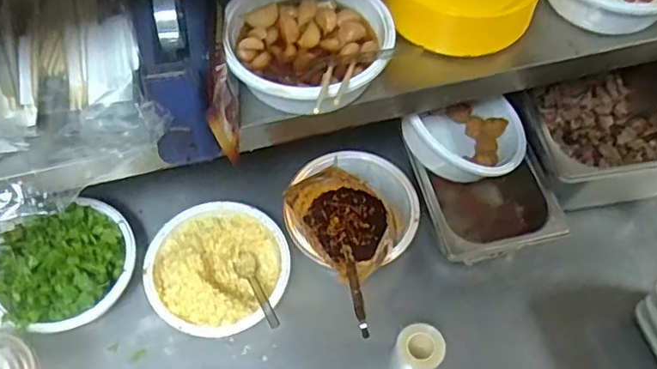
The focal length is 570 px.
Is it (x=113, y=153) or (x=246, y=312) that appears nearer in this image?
(x=113, y=153)

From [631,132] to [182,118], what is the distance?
666 millimetres

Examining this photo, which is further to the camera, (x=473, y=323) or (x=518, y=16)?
(x=473, y=323)

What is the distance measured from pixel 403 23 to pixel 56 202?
0.40 metres

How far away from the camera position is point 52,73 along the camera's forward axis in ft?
1.94

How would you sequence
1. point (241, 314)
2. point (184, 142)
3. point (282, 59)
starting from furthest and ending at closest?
point (241, 314), point (282, 59), point (184, 142)

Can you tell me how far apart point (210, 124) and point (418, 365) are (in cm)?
33.9

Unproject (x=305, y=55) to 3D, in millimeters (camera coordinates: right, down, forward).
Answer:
(-23, -131, 585)

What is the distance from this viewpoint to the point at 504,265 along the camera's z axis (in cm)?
79.1

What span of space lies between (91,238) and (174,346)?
6.69 inches

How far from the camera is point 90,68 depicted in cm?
56.8

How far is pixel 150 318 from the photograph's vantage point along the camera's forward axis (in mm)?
703

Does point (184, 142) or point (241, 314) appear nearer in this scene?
point (184, 142)

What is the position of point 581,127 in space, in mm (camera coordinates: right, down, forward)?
(389, -86, 865)

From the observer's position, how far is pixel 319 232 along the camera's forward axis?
0.73m

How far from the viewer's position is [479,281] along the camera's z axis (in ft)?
2.41

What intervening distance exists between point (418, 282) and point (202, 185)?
33.2cm

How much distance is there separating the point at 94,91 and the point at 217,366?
0.34 meters

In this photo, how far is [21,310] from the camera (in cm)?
64.5

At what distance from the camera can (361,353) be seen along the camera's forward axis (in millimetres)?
684

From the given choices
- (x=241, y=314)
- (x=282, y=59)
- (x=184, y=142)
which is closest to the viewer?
(x=184, y=142)

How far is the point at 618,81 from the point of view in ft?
2.88

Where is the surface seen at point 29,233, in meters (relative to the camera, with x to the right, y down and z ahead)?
(-0.363, 0.061, 0.697)
